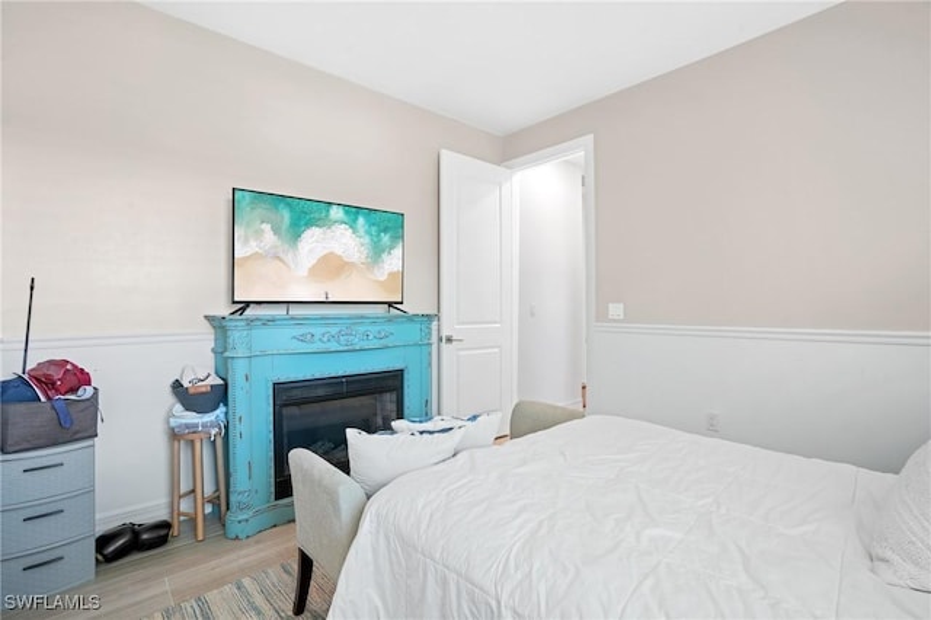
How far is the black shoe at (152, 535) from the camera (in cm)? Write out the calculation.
Opposite edges: (134, 535), (171, 535)
Real size parallel to the image plane ~ 17.9 cm
Size in pixels = 171 - 134 = 37 px
Focal length ~ 470 px
Distance = focal length * real size / size in pixels = 470 * 17.9 / 37 = 227.4 cm
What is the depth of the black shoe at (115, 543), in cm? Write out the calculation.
Opposite edges: (95, 543), (136, 543)
Real size parallel to the image plane ~ 19.4 cm
Size in pixels = 136 - 95 = 41 px
Distance = focal length * real size / size in pixels = 470 * 19.4 / 41 = 222.4 cm
